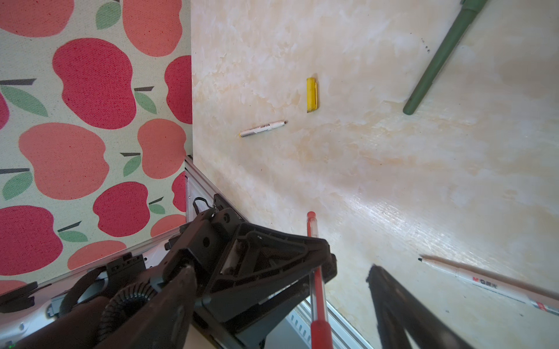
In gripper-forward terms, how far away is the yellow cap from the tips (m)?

0.216

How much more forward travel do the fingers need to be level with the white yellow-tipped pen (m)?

0.277

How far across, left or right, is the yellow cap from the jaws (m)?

right 0.041

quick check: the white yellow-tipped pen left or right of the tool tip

left

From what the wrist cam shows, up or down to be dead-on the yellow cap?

up

